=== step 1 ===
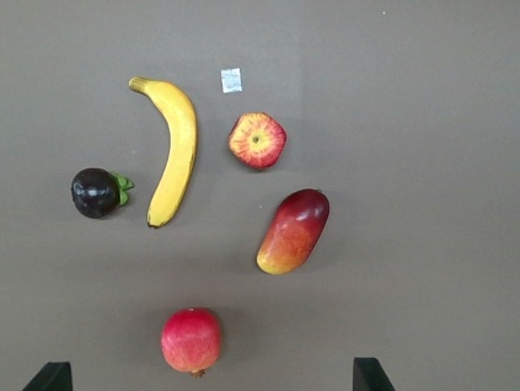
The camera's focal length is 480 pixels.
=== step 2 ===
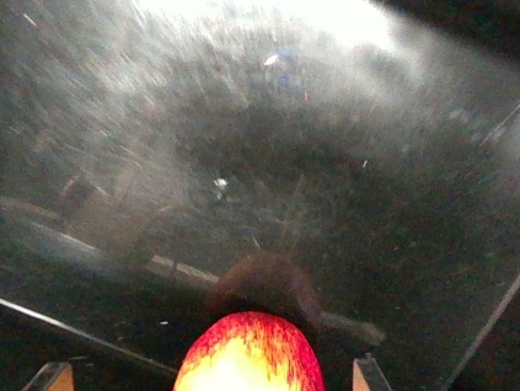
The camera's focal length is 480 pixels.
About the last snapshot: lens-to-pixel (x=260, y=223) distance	9 inches.
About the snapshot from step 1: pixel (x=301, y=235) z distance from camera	23 inches.
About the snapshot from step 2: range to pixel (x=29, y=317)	10 inches.
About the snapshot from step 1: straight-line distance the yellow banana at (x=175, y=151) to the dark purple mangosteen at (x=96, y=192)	4 inches.
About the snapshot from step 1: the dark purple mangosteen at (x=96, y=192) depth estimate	22 inches.
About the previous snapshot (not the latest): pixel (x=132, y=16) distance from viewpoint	23 inches.
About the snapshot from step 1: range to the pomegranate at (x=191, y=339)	23 inches.
